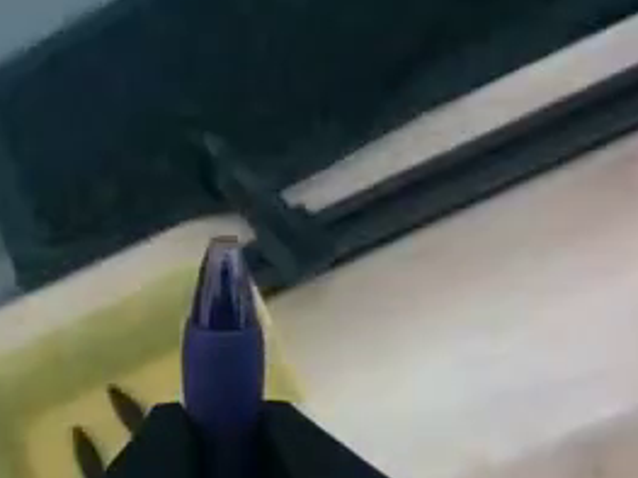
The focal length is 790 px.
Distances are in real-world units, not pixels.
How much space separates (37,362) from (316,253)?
117 millimetres

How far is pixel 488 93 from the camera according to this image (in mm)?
339

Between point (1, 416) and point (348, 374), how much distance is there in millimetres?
140

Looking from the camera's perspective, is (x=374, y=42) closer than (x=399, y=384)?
No

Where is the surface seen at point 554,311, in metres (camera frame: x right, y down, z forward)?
(0.086, 0.028, 0.320)

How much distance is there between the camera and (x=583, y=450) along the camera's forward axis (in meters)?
0.302

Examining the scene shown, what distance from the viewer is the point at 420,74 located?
37.8 centimetres

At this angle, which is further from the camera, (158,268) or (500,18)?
(500,18)

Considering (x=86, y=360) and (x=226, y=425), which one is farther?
(x=86, y=360)

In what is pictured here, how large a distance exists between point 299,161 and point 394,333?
0.296 ft

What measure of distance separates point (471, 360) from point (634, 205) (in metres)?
0.087

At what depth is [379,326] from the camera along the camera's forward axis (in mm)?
320

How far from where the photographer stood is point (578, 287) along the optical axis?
0.323 meters

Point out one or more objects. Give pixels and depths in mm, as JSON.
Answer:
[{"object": "purple pen", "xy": [219, 345], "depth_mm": 94}]

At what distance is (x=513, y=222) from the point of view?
0.333 m

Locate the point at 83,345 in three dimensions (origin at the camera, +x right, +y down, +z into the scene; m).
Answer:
(-0.092, 0.042, 0.297)

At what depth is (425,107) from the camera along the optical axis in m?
0.351

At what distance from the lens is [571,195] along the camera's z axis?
1.101 feet
